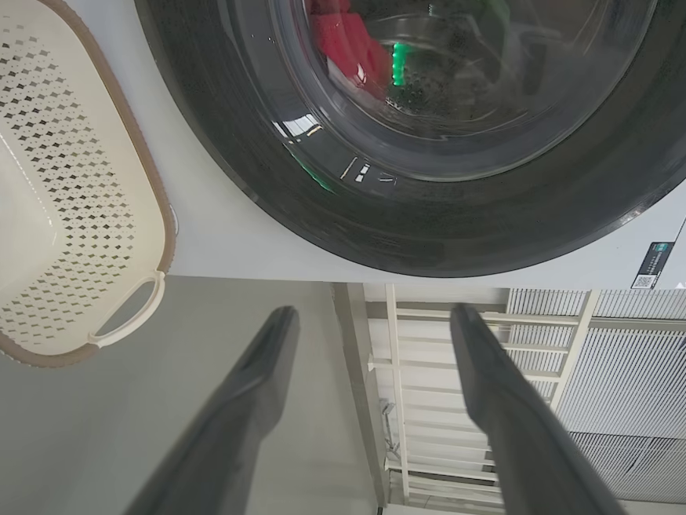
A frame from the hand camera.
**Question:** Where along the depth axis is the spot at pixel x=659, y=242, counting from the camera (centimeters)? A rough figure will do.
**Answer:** 37 centimeters

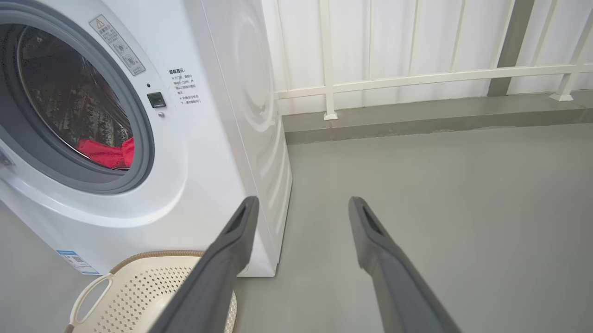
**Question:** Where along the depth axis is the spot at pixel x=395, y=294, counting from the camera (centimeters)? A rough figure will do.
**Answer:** 6 centimeters

